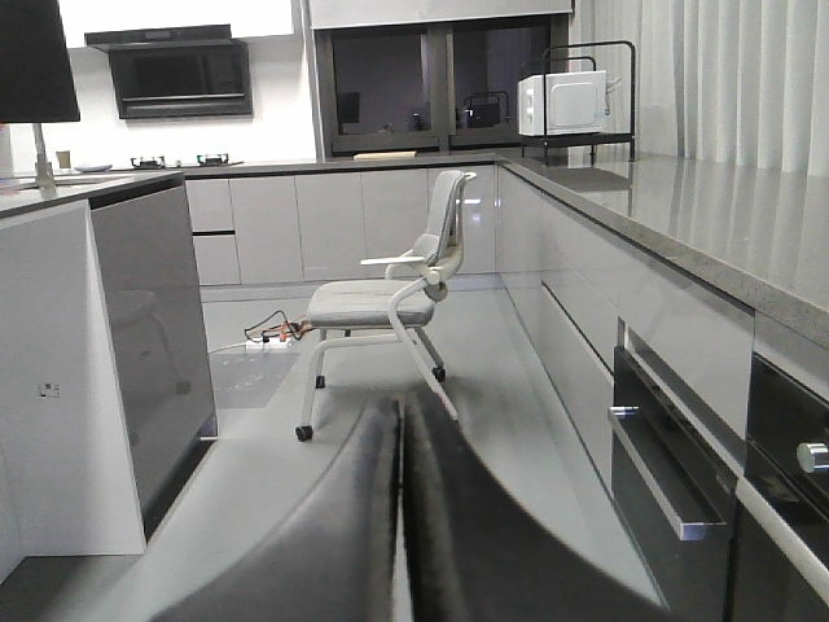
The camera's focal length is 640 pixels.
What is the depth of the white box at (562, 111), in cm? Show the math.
Real size ~ 23.5 cm
Opposite edges: (560, 74), (564, 133)
Size in the image = sqrt((564 - 560)**2 + (133 - 74)**2) = 59 px
Distance = focal length * real size / size in the image = 640 * 23.5 / 59 = 254.9 cm
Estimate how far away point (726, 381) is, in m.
0.90
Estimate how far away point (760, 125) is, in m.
2.00
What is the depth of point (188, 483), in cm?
195.1
